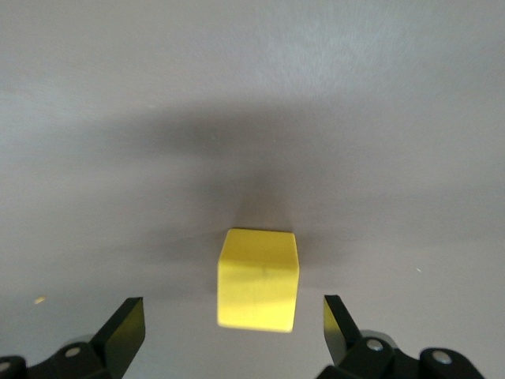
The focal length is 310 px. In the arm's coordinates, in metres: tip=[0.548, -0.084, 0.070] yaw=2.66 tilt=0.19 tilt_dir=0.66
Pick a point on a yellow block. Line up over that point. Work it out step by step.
Yellow block: at (258, 270)
Spot straight below the gripper: (240, 270)
Offset right in the image ≈ 0.011 m
Offset up in the image ≈ 0.001 m
Image right, in the arm's axes = (cos(yaw), sin(yaw)) = (cos(2.66), sin(2.66)) = (-0.886, 0.463)
Image up, in the arm's axes = (-sin(yaw), cos(yaw)) = (-0.463, -0.886)
Move = offset right × image right + offset up × image up = 0.011 × (-0.886, 0.463) + 0.001 × (-0.463, -0.886) = (-0.010, 0.004) m
Goal = tip + move = (0.548, -0.084) + (-0.010, 0.004) = (0.538, -0.080) m
Distance to move = √((-0.010)² + 0.004²) = 0.011 m
Lined up to begin with (within 0.02 m)? 0.011 < 0.02, so yes
